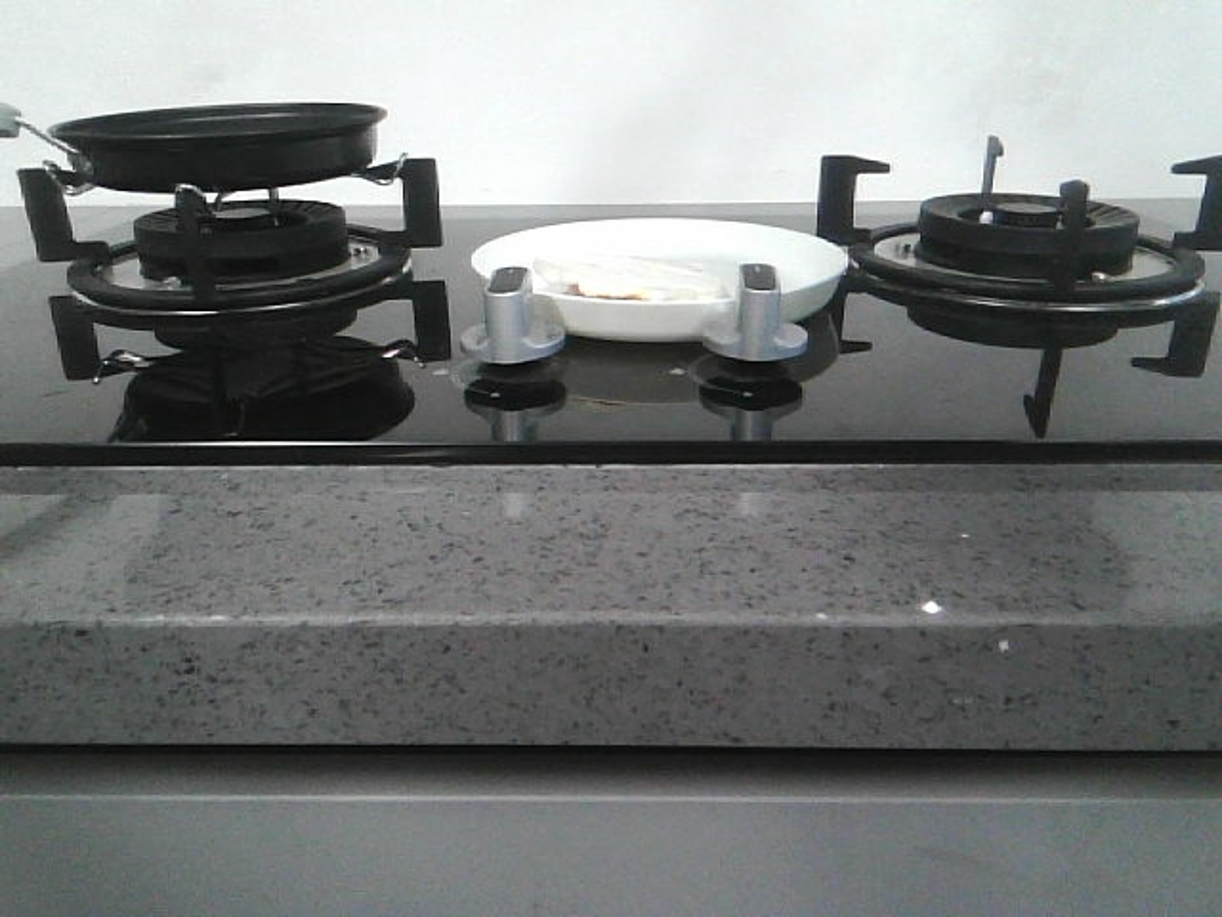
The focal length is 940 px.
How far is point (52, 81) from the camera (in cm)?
76.3
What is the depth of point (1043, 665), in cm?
23.4
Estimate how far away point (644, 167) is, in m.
0.775
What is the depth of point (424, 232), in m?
0.534
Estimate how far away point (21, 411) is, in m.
0.871
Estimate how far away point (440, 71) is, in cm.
75.2
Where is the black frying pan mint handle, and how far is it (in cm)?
(249, 144), 43.4 cm
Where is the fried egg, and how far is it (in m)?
(581, 276), 0.391 m
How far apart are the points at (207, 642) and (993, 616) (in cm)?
19.6
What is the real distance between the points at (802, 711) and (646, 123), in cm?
61.9
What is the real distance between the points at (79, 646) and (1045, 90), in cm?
78.2
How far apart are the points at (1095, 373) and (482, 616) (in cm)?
76.5
